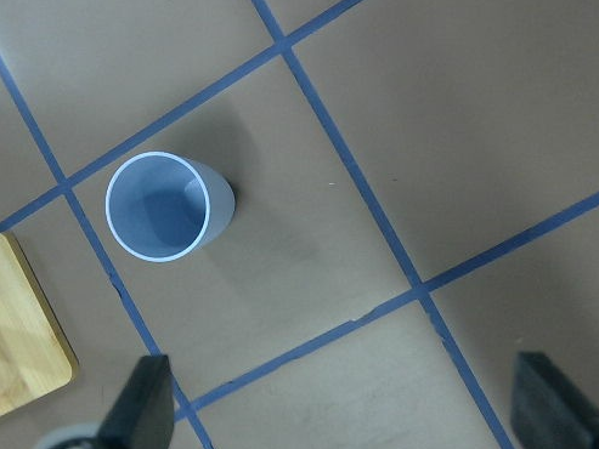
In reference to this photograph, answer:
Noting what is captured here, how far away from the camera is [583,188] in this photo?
44.5 cm

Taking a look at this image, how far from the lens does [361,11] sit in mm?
467

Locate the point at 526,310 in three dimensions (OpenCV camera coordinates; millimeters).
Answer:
(184, 70, 460)

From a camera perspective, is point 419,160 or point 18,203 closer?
point 419,160

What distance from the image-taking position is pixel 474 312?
46.8cm

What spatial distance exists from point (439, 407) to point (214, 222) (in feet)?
0.805

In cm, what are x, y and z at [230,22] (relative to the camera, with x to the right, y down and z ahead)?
(-5.9, -17.3, 48.8)

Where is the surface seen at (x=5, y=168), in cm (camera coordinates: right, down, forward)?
(-27.8, -5.3, 53.8)

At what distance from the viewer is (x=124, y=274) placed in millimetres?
524

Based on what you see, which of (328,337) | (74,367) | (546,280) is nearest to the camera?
(546,280)

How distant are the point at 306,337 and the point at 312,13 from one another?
0.276 m

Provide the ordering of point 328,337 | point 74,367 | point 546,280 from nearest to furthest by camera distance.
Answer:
1. point 546,280
2. point 328,337
3. point 74,367

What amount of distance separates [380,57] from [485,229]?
6.48 inches

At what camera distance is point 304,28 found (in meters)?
0.477

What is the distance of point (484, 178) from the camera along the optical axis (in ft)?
1.505

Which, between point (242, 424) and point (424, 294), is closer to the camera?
point (424, 294)

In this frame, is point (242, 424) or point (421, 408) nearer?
point (421, 408)

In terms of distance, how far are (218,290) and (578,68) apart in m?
0.347

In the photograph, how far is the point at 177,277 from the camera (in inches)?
20.26

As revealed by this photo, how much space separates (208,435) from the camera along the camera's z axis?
1.705 ft

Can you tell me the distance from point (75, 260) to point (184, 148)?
0.149 metres

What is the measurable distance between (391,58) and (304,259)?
0.182m

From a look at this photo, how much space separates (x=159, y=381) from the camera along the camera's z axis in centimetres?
13.0
